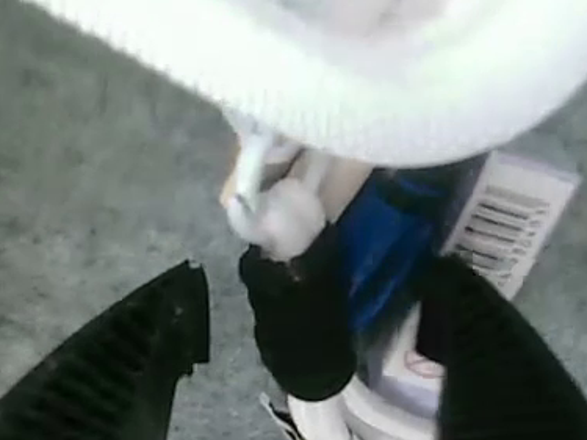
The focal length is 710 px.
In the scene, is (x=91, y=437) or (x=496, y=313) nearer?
(x=91, y=437)

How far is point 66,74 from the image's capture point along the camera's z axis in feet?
0.383

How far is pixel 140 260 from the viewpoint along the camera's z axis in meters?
0.138

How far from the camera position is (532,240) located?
0.129 meters

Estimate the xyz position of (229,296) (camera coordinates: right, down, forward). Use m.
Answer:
(-0.013, 0.015, 0.143)

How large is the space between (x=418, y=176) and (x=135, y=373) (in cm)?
5.9

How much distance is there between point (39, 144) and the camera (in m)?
0.124

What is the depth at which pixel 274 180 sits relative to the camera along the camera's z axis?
120mm

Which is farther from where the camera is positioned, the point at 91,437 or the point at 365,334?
the point at 365,334

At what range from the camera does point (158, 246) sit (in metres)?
0.136

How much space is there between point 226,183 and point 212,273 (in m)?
0.022

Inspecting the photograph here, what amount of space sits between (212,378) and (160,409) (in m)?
0.048

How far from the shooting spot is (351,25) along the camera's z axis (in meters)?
0.107

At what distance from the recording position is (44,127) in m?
0.122

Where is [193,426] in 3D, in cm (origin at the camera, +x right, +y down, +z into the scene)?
(-2.3, 4.7, 16.4)

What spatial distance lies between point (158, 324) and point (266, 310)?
2.0 cm

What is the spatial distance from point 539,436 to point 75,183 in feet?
0.284

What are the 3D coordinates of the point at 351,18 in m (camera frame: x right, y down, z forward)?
(0.009, -0.030, 0.107)

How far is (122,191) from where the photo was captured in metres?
0.129

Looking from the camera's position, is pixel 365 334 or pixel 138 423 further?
pixel 365 334

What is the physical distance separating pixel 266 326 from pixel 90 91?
50mm
